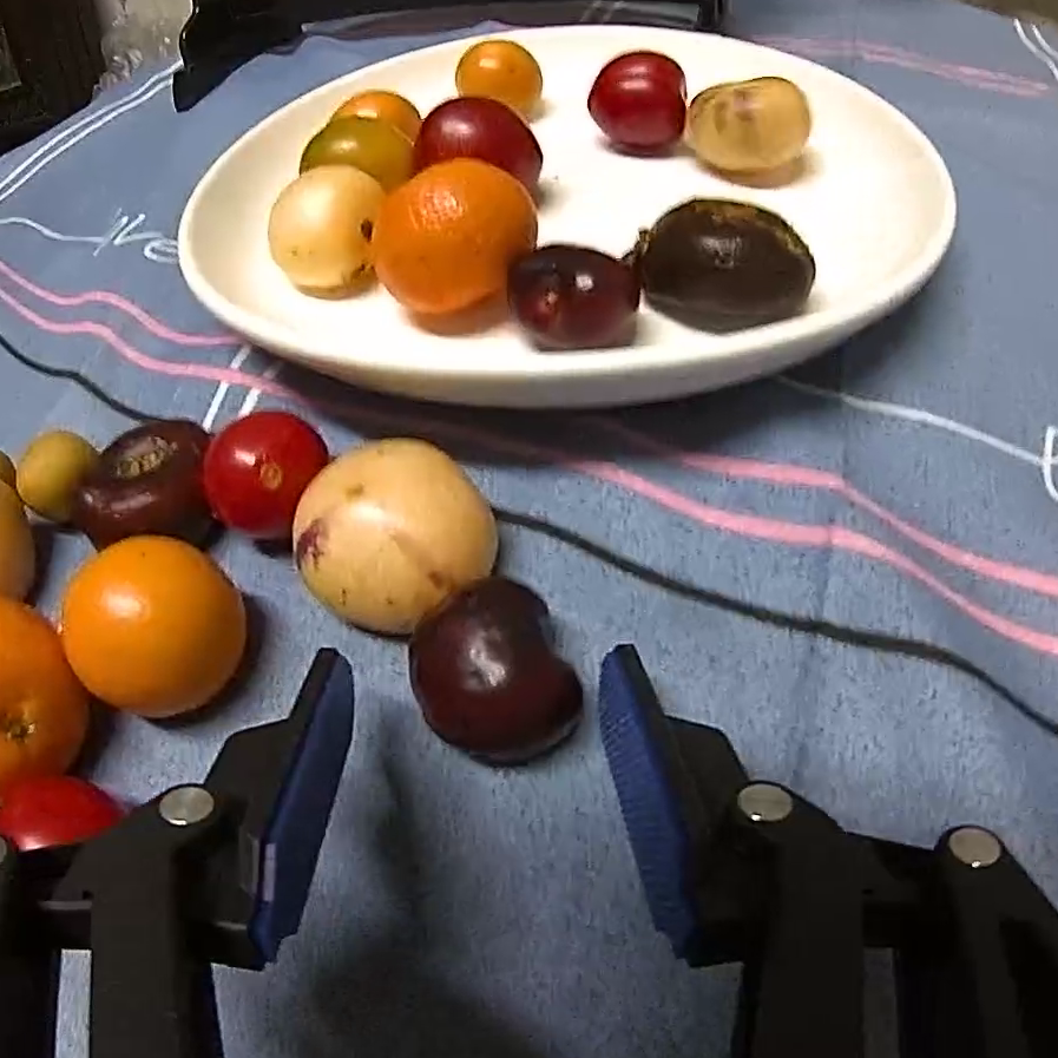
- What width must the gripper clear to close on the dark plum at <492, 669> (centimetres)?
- 2.6 centimetres
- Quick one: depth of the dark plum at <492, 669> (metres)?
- 0.118 metres
